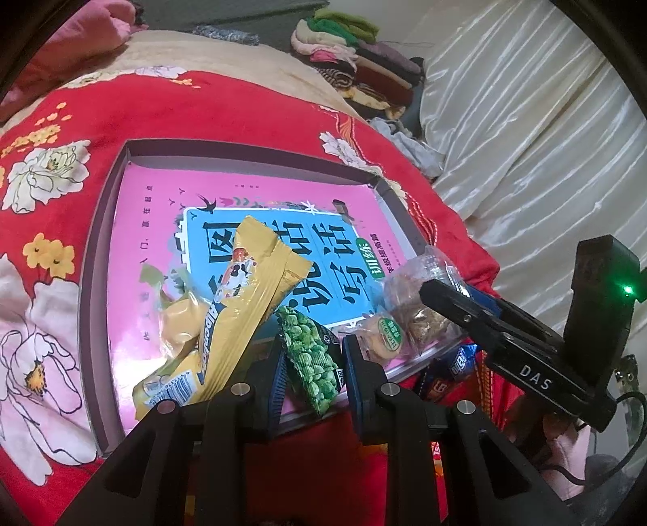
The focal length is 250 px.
distance camera the plush red bedspread at column 202, row 109
Answer in a sentence.
Answer:
I'd say 26.6 centimetres.
Distance of the crinkly green pea packet at column 313, row 356 from the lens? Tell me briefly.
Answer:
Around 10.4 centimetres.
Is it pixel column 468, row 346 or pixel column 173, row 260 that's closer to the camera? Tell me briefly.
Answer:
Going with pixel column 173, row 260.
If you measured straight from the round green-labelled biscuit at column 382, row 338 to pixel column 251, row 388 with a ruler, what would you get? Tell me briefly.
Answer:
Just about 11.1 centimetres.
Determine whether the glossy pink booklet at column 170, row 259 is positioned farther from the camera than pixel column 252, row 268. Write 1 for yes and 0 for no.
Answer:
1
please estimate depth for the round green-labelled biscuit at column 382, row 338
Tell me briefly.
Answer:
About 16.4 centimetres from the camera.
Judge whether pixel column 182, row 287 lies more than 19 centimetres away from the camera. Write 1 for yes and 0 for no.
Answer:
0
does the camera sit more than 18 centimetres from pixel column 251, row 388
Write 1 for yes and 0 for no.
Answer:
0
